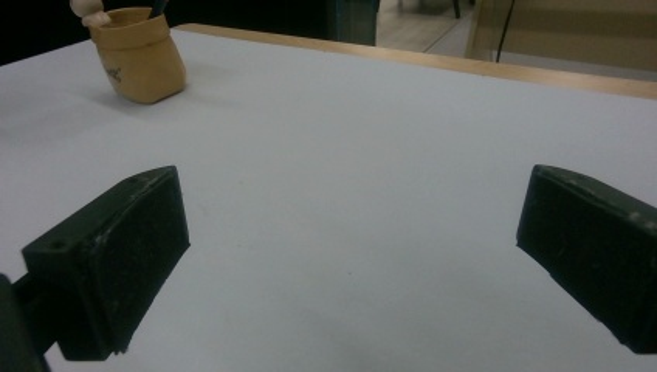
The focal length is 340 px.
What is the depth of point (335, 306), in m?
0.17
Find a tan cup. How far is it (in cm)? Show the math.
Pixel: (138, 50)
Edge pixels: (105, 67), (172, 40)
Size in pixels = sqrt((172 - 105)**2 + (67 - 40)**2) = 72 px
Actual size ~ 7.2 cm
Distance from the camera = focal length * actual size / size in pixels = 340 * 7.2 / 72 = 34.0 cm
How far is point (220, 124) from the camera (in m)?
0.31
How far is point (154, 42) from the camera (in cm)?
32.7
